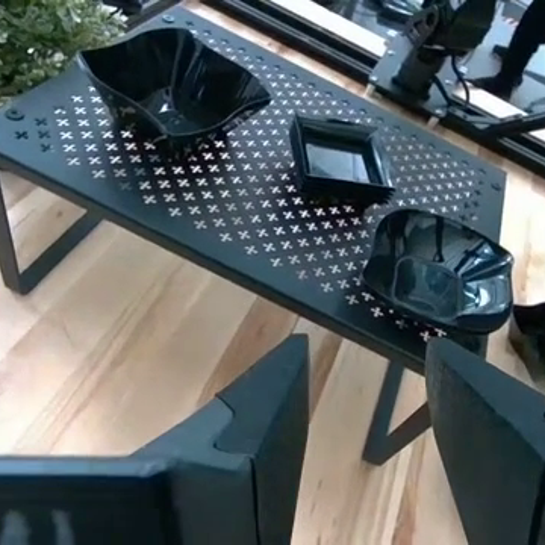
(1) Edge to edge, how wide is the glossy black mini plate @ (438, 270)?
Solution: approximately 0.088m
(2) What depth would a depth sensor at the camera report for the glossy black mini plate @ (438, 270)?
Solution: approximately 0.300m
